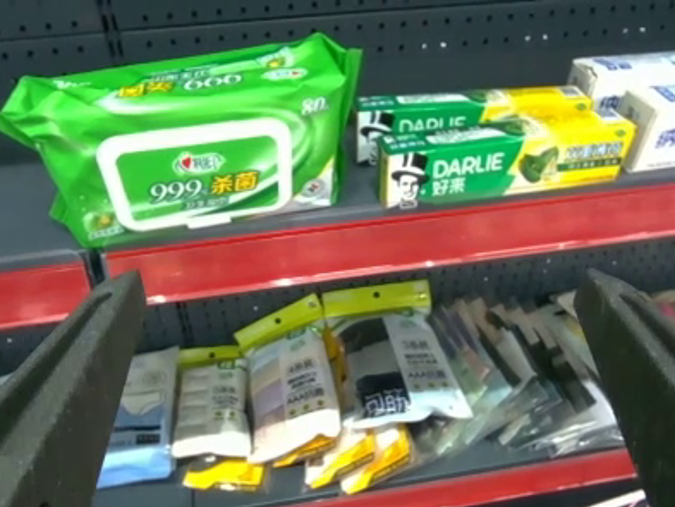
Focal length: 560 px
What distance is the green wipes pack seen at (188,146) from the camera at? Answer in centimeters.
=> Somewhere near 34.9cm.
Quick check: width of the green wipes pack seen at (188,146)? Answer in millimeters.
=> It's about 110mm across.
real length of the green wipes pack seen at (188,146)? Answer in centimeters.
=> Around 18.9cm, longest side.
